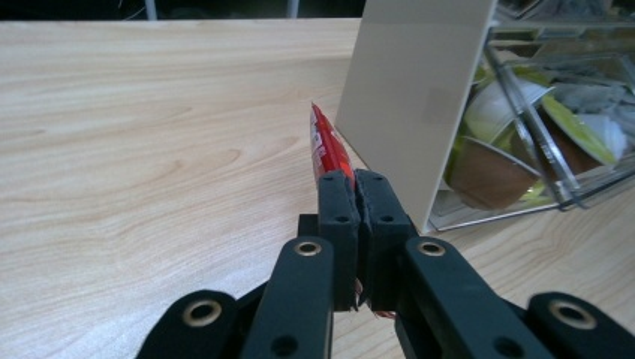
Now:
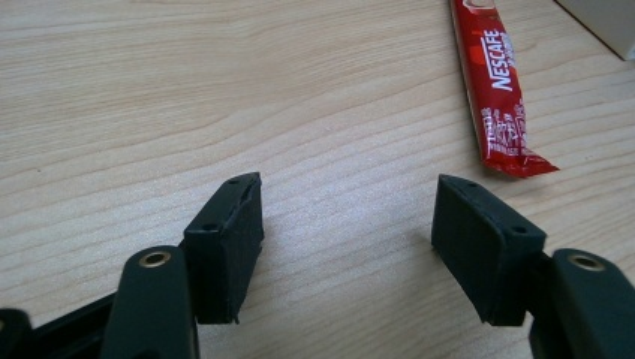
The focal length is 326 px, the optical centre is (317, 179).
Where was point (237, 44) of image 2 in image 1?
[104, 245]
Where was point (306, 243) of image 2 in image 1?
out of view
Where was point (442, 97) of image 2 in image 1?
hidden
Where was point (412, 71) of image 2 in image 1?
[263, 260]
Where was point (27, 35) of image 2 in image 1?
out of view
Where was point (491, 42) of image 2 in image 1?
hidden
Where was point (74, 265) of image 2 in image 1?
out of view
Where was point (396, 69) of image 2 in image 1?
[249, 260]
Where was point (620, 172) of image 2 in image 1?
hidden
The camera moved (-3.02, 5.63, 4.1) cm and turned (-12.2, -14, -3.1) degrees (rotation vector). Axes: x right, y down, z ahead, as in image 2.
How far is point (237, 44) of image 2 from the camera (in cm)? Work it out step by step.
In image 1: (104, 245)
Lens distortion: small
With the camera's turn undone = (104, 245) rotated by (12.2, 14, 3.1) degrees = (205, 163)
Shift in y = 163 - 44 = 119 px
Pixels from centre = 163 - 179 = -16 px
Depth = (focal length * move down - pixels from centre * move ahead) / shift = (326 * 5.63 - (-16) * 4.1) / 119 = (1835.38 - (-65.6)) / 119 = 1900.98 / 119 = 16.0 cm
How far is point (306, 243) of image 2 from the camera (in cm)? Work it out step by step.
In image 1: out of view, so can't triangulate
Estimated depth: about 10.9 cm
